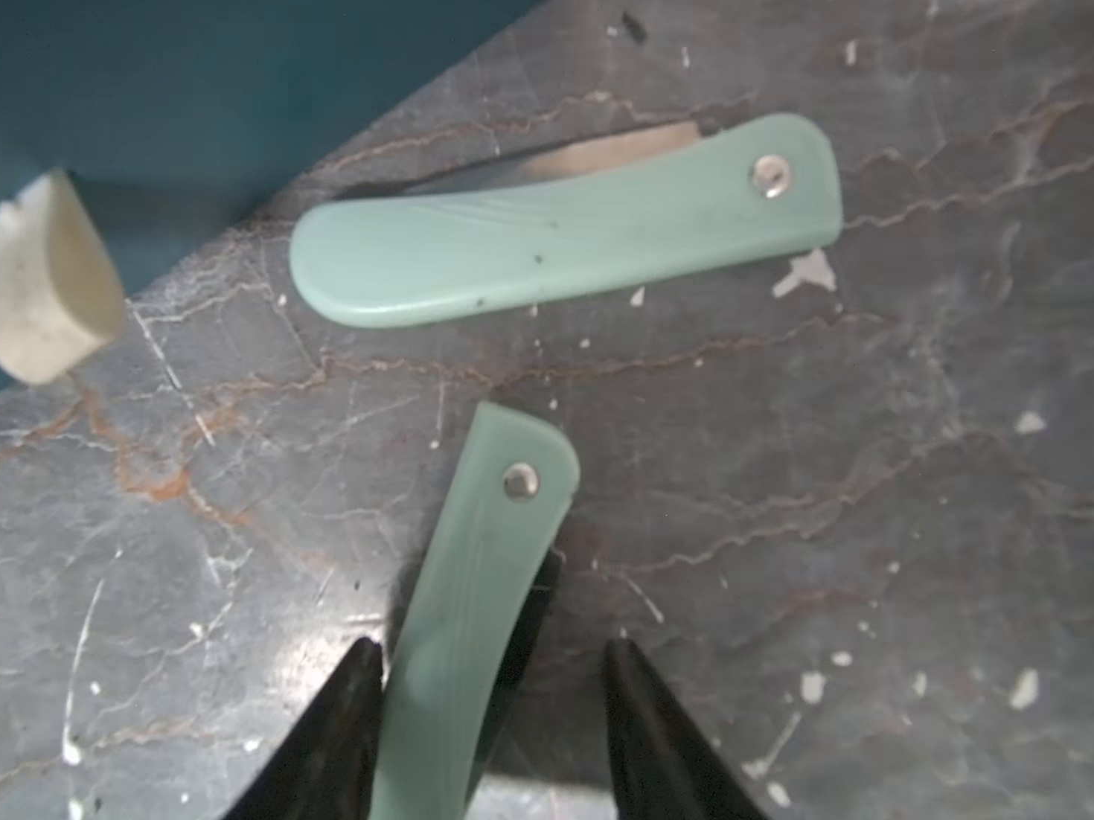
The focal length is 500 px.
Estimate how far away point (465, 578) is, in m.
0.096
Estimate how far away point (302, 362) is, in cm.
10.2
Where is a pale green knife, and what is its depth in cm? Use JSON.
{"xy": [647, 205], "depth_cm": 8.7}
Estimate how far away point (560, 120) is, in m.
0.096
